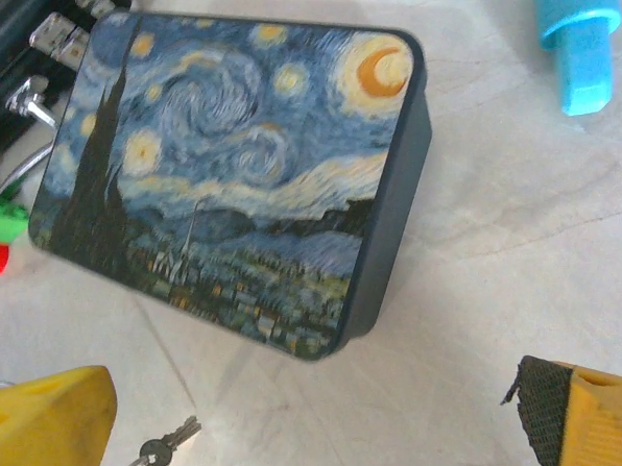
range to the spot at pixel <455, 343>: 19.9 cm.
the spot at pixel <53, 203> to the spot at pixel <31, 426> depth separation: 13.4 cm.
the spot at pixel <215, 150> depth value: 17.2 cm.
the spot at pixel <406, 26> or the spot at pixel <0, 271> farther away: The spot at pixel <0, 271>.
